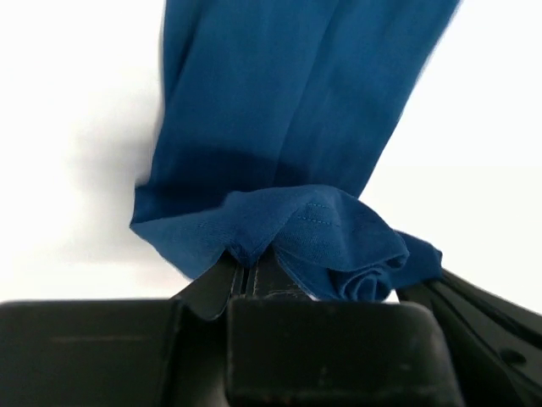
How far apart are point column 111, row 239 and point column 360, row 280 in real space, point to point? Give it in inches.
6.6 in
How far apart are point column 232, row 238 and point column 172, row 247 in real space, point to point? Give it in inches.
2.2 in
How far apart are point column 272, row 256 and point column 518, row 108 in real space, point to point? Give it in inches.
11.3 in
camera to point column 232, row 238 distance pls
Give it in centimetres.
12.6 cm
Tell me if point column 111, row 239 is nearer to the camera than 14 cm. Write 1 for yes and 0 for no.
0
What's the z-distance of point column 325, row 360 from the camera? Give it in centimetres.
3.1 cm
